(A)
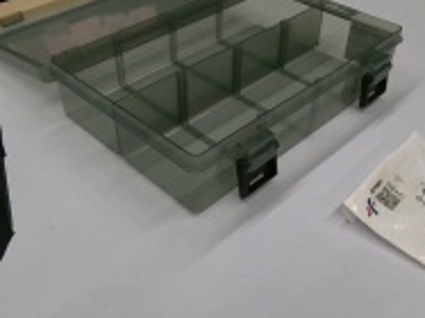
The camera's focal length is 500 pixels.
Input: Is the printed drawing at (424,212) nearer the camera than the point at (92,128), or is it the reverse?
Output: printed drawing at (424,212)
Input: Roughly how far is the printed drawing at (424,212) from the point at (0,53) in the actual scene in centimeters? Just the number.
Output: 30.3
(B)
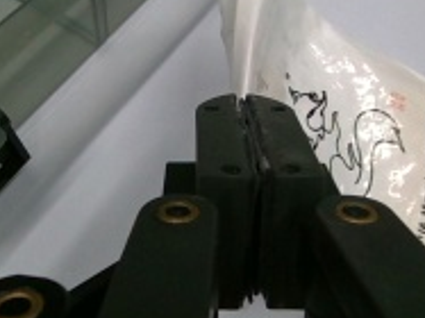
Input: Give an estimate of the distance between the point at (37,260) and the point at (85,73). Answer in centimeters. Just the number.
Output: 6.1
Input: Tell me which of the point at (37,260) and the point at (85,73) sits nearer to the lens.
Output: point at (37,260)
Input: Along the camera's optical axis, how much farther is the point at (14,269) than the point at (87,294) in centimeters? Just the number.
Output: 6.1
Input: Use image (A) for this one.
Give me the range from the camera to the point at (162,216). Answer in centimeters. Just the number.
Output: 25.5
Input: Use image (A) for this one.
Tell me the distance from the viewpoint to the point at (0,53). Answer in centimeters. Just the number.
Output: 35.9
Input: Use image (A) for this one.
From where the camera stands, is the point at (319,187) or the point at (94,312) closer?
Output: point at (94,312)
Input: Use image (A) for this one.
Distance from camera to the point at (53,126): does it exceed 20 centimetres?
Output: yes
